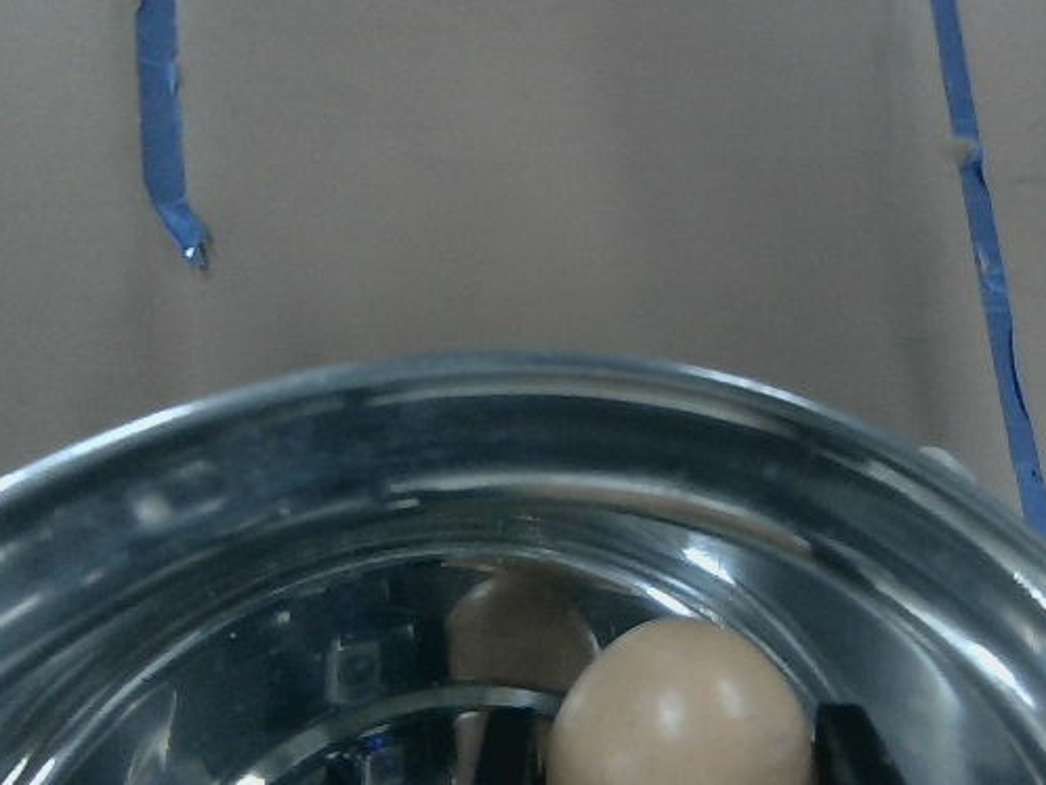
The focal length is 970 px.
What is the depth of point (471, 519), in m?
0.147
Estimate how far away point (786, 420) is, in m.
0.136
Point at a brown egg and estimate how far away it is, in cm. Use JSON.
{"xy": [679, 760], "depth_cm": 13.0}
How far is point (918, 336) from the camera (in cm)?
28.9
